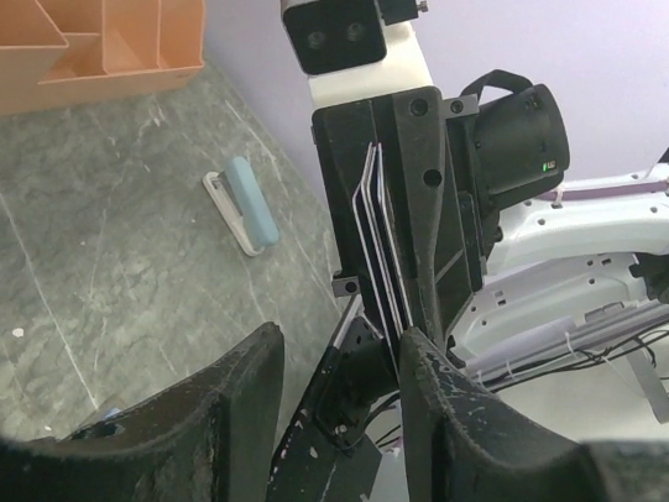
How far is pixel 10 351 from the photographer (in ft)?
1.180

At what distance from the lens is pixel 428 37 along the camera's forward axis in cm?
71.7

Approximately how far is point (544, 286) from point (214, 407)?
47.0cm

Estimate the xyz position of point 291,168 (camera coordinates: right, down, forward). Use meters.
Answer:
(-0.062, -0.118, 0.782)

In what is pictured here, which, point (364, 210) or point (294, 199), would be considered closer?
point (364, 210)

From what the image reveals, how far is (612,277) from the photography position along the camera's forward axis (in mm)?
475

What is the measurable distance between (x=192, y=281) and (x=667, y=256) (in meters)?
0.429

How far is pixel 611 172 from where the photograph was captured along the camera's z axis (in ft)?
2.418

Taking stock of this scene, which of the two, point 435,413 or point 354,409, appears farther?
point 354,409

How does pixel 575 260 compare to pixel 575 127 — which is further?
pixel 575 127

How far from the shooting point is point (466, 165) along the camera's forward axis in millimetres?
261

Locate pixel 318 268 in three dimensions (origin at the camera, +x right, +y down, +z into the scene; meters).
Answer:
(-0.021, 0.024, 0.711)

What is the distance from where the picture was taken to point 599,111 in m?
0.701

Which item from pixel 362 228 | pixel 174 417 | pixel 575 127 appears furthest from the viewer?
pixel 575 127

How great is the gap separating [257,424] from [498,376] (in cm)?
85.2

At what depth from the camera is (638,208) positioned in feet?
1.284

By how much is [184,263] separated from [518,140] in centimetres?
34.0

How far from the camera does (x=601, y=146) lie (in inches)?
28.41

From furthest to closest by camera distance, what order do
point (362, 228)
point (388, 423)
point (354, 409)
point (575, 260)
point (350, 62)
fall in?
point (388, 423) > point (354, 409) > point (575, 260) > point (350, 62) > point (362, 228)

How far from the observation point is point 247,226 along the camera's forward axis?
0.600 metres

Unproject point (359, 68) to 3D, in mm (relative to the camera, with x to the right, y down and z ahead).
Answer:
(12, -86, 254)

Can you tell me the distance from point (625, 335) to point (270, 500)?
61.1 cm

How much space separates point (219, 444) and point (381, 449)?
582mm
